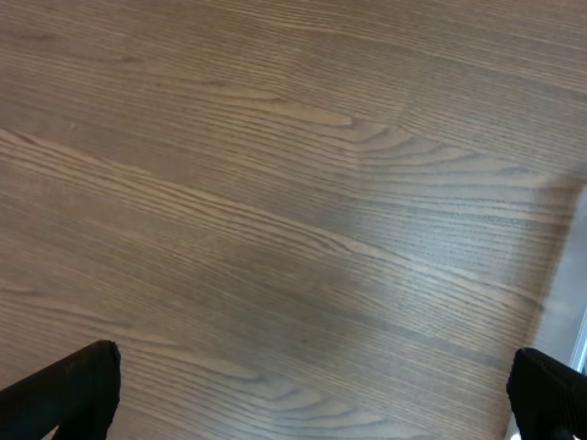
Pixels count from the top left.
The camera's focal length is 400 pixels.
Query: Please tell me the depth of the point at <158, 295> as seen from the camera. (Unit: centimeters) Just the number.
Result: 43.5
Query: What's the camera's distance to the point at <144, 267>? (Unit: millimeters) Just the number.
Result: 440
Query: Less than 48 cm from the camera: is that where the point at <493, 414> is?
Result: Yes.
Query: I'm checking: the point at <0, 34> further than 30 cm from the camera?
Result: Yes.
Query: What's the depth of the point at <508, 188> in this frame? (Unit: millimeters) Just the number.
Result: 389
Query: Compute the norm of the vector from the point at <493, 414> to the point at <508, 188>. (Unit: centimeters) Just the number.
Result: 22.4
